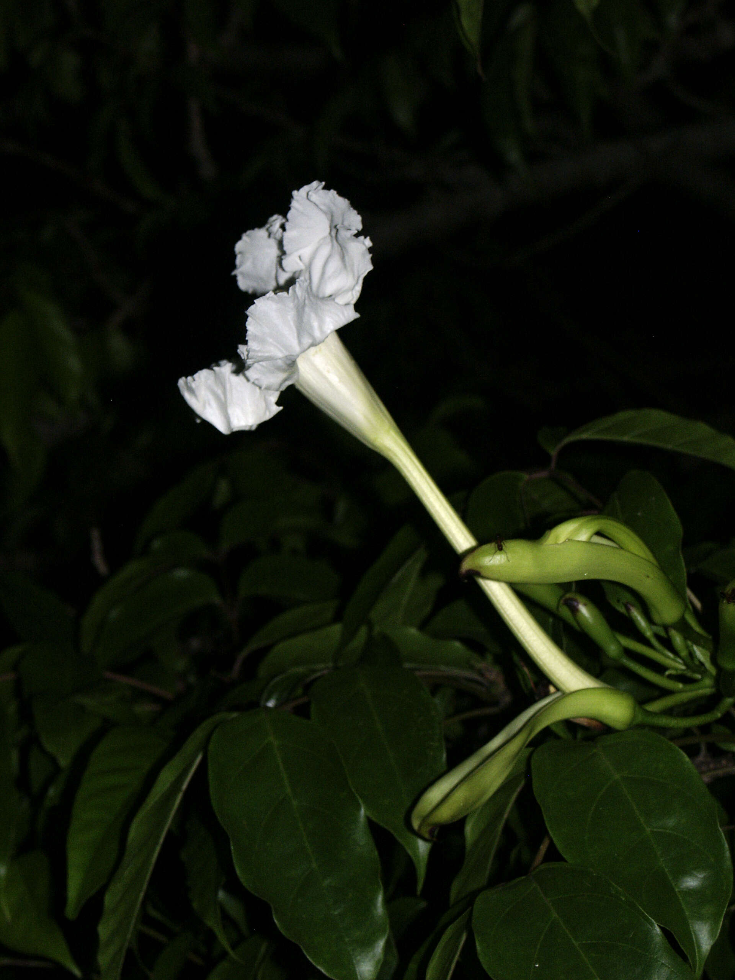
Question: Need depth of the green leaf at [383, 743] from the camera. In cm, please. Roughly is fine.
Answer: Its depth is about 37cm.

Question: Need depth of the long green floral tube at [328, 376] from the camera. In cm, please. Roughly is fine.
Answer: Its depth is about 35cm.

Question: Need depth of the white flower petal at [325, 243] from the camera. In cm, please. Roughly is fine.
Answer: Its depth is about 35cm.

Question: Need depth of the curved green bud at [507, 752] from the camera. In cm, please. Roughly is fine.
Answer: Its depth is about 32cm.

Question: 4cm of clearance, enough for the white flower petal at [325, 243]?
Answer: yep

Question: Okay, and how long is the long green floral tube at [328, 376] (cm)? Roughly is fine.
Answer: Probably 16cm.

